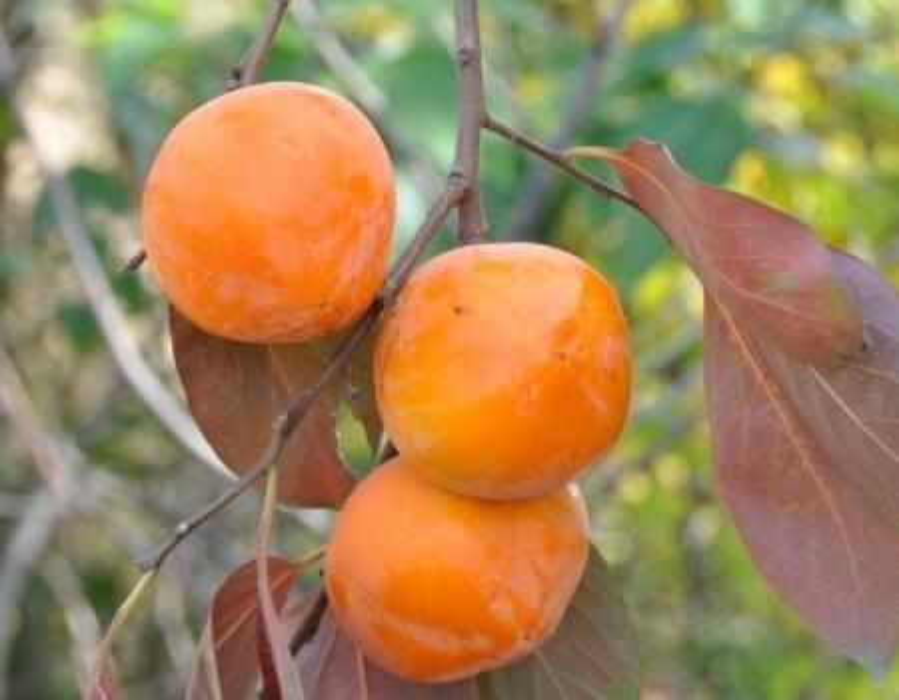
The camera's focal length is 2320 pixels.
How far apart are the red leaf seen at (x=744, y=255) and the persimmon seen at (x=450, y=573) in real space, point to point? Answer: 10.5 centimetres
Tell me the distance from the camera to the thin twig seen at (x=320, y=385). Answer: 55.3 centimetres
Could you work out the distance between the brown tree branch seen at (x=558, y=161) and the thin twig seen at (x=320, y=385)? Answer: 9.0 centimetres
